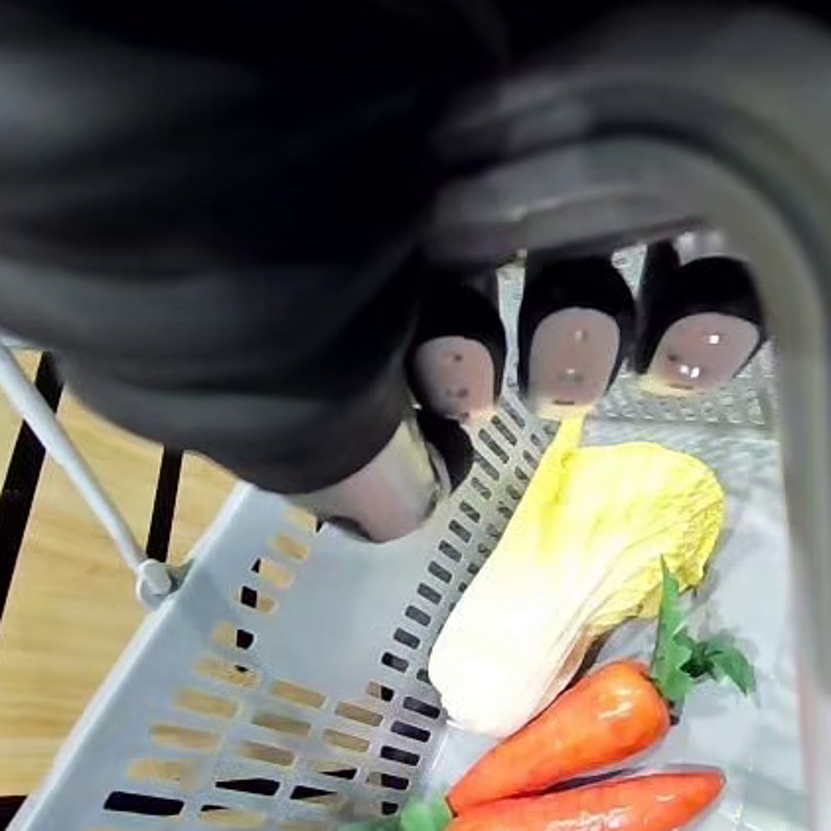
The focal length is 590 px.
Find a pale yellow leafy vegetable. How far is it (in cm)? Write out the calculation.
Pixel: (571, 569)
Edge pixels: (494, 735), (662, 449)
Size in the image = sqrt((662 - 494)^2 + (735 - 449)^2) = 332 px
Physical size: about 16.7 cm
Depth = focal length * physical size / size in the image = 590 * 16.7 / 332 = 29.7 cm
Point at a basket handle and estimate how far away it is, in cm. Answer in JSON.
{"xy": [154, 579], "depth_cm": 23.7}
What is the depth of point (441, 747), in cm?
33.1
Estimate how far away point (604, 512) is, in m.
0.31
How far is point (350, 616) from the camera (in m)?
0.29
